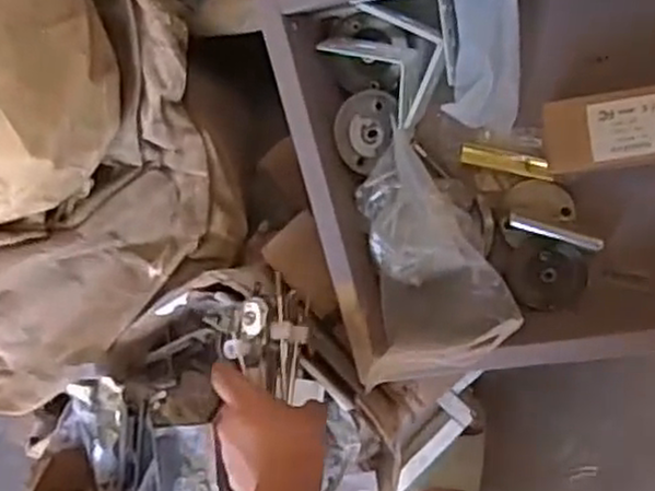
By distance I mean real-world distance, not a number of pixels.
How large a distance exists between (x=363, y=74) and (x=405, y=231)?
128mm

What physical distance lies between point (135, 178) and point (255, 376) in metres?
0.202

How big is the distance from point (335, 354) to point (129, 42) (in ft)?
0.991

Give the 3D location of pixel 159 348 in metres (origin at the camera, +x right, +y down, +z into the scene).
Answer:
(-0.146, 0.093, 0.739)

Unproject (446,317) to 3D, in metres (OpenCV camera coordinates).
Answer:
(0.092, 0.055, 0.596)

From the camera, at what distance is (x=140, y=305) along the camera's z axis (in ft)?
2.423

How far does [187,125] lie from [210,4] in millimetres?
108

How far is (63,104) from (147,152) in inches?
4.51

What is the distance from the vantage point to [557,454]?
3.493 feet

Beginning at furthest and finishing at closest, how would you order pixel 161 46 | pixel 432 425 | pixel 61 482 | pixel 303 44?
pixel 432 425 > pixel 61 482 > pixel 161 46 > pixel 303 44

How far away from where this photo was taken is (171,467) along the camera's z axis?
706 millimetres

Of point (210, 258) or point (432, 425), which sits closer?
point (210, 258)

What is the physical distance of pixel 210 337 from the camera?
718 mm

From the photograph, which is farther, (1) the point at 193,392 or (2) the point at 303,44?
(1) the point at 193,392

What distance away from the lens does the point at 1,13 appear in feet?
1.714

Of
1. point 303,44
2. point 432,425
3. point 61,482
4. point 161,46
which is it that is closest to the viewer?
point 303,44

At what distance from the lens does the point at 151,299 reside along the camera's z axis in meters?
0.730

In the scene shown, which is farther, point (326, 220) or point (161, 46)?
point (161, 46)

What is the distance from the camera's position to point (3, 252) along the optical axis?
667 mm

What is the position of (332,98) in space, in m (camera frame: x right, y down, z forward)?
(0.007, -0.112, 0.617)

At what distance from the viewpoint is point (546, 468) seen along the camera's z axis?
1.062m

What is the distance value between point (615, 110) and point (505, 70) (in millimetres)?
85

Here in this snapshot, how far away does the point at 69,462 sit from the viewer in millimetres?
746
